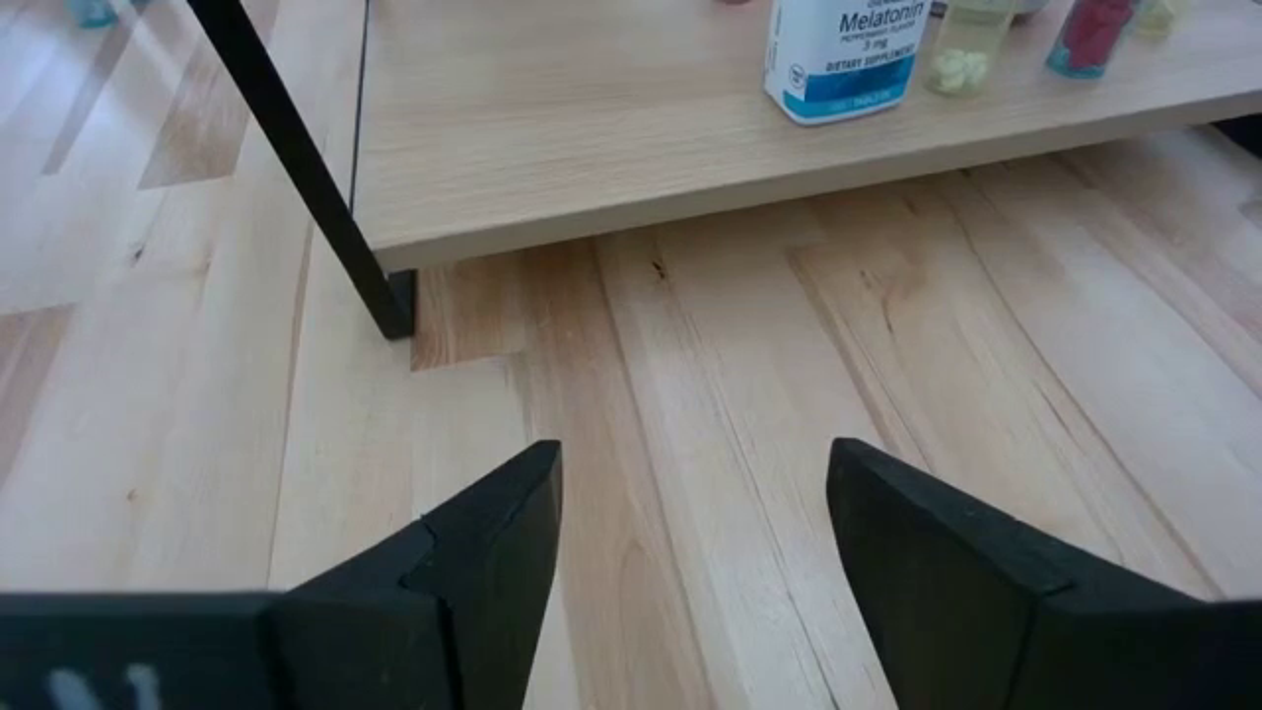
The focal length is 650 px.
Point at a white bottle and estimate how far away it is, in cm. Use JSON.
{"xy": [842, 42], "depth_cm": 21.7}
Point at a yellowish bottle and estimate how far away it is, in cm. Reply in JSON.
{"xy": [961, 48], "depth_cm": 24.8}
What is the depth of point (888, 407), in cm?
22.5
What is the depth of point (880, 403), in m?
0.226
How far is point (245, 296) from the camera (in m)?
0.267
